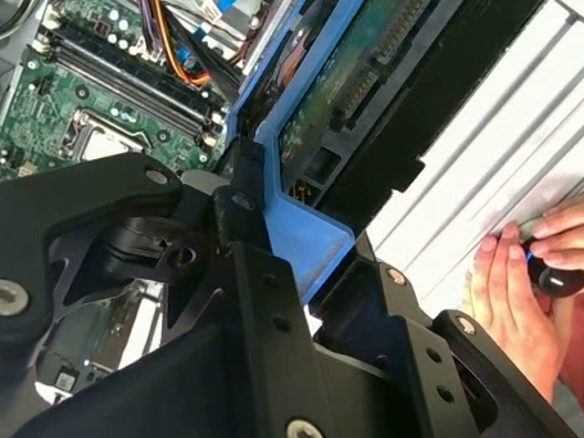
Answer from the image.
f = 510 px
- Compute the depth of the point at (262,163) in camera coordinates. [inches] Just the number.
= 5.8
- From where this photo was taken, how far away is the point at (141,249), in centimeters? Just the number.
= 11.2
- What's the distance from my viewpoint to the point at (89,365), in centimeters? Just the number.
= 40.4
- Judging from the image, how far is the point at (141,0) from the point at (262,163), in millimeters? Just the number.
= 238
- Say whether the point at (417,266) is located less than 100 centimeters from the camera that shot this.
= Yes
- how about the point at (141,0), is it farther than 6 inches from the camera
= Yes
